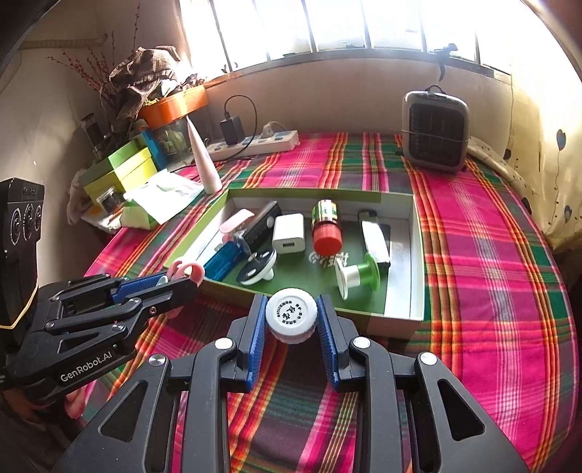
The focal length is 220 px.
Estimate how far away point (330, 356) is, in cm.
7.6
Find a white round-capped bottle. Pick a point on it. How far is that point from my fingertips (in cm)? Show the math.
Where the fingertips would meet: pixel (291, 306), depth ≈ 12.9 cm
White round-capped bottle: pixel (291, 313), depth ≈ 10.9 cm
Ahead = object depth − fingertip depth = 10.9 − 12.9 = -2.0 cm
Right of the fingertips ≈ 0.0 cm
Down from the fingertips ≈ -0.2 cm
Distance = √(ahead² + right² + down²) = √((-2.0)² + 0.0² + (-0.2)²) = 2.0 cm
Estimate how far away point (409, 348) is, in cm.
14.2
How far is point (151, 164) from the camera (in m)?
0.57
